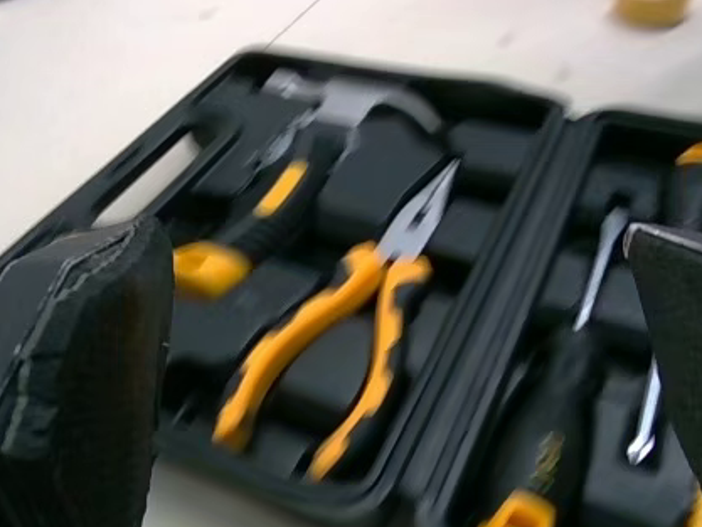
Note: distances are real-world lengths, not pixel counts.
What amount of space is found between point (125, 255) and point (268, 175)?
219 mm

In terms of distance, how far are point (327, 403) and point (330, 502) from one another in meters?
0.035

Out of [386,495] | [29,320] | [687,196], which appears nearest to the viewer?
[29,320]

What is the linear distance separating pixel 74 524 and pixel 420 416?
150 mm

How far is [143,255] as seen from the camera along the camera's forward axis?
0.082 meters

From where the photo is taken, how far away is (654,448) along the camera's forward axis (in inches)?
7.61

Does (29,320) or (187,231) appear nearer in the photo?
(29,320)

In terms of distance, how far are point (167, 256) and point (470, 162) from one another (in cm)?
21.1

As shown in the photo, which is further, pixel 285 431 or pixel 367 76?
pixel 367 76

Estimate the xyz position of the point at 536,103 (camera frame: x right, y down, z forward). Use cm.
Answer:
(8.5, -7.3, 30.6)

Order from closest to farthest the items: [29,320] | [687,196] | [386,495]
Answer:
[29,320]
[386,495]
[687,196]

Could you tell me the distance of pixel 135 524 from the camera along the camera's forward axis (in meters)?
0.076

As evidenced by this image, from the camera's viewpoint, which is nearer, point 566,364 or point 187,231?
point 566,364

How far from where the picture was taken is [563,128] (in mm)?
293

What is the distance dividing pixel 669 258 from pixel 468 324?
13.6cm

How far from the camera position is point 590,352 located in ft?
0.707

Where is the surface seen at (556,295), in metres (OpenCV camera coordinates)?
(0.073, 0.011, 0.236)

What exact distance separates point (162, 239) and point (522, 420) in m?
0.140

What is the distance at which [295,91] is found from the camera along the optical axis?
0.346 metres

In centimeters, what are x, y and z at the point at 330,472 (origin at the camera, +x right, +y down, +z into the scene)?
(-0.6, 6.4, 19.9)

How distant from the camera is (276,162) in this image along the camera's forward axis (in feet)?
0.987

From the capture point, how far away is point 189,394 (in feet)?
0.753

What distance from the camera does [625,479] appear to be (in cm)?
18.8
